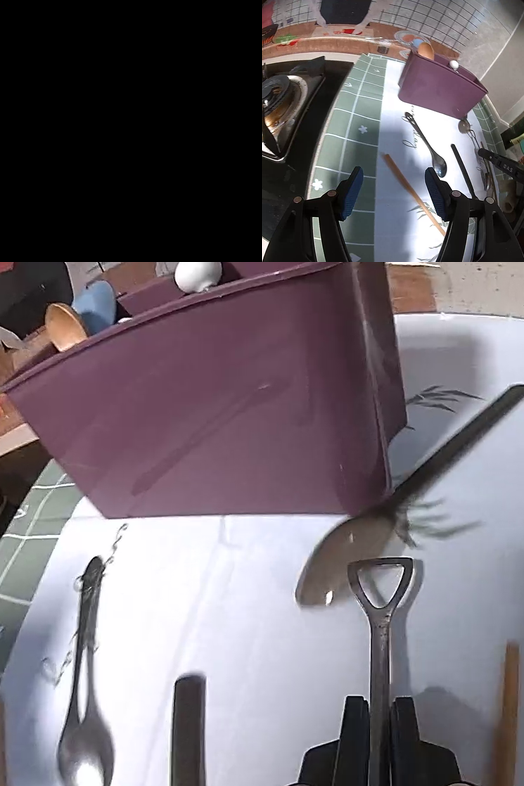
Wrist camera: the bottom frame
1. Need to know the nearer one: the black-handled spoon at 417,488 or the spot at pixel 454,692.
the spot at pixel 454,692
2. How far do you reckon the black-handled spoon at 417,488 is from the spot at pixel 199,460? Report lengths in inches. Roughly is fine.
4 in
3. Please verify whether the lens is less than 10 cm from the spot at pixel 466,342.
no
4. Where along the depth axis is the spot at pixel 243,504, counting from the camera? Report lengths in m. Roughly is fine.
0.20 m
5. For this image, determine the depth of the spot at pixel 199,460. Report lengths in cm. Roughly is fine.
19 cm
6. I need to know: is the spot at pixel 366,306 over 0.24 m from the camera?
no
